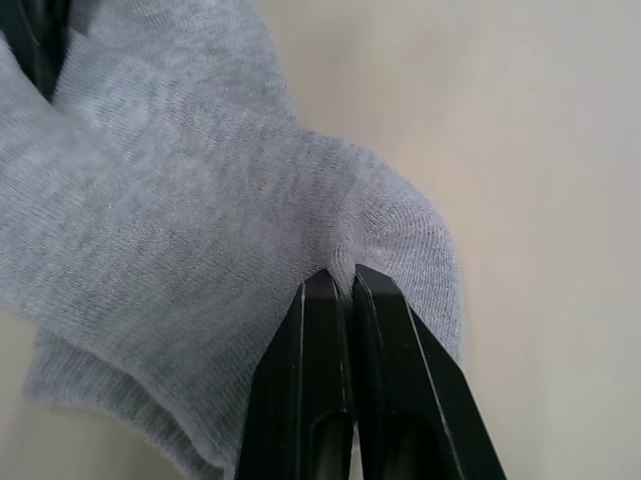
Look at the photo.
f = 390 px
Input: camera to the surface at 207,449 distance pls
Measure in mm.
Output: I'd say 71 mm.
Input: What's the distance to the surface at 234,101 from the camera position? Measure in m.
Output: Around 0.116 m.
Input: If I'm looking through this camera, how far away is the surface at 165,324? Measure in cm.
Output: It's about 8.3 cm away.
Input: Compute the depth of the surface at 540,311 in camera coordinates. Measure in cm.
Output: About 10.6 cm.
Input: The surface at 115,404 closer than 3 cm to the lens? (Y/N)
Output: N
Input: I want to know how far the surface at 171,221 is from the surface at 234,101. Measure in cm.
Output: I'd say 4.4 cm.
